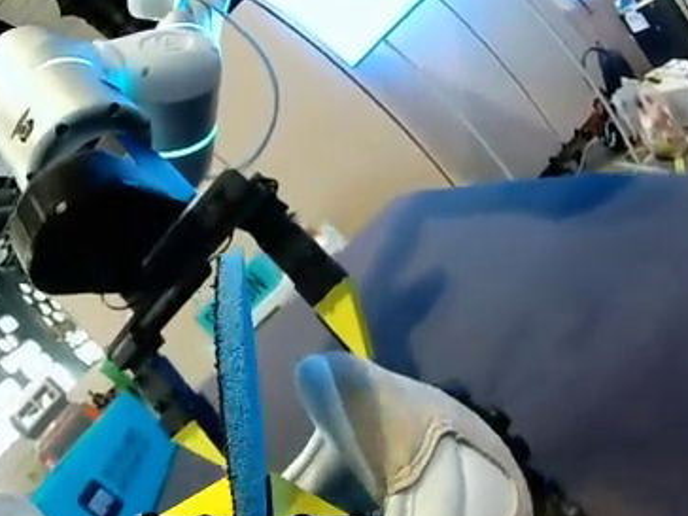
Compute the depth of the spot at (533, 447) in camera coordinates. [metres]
0.162
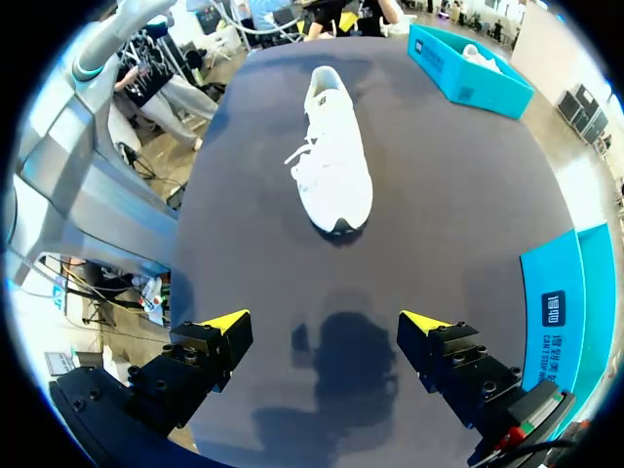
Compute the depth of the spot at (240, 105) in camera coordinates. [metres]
0.437
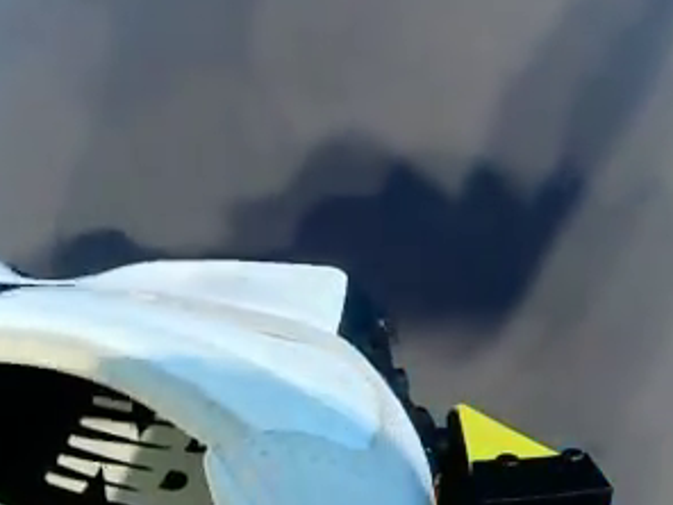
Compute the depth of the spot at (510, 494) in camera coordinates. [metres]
0.075
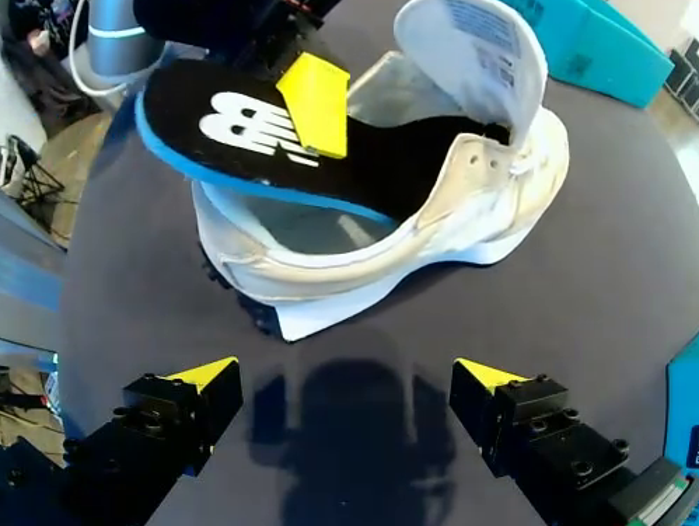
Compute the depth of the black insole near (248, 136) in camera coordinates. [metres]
0.079
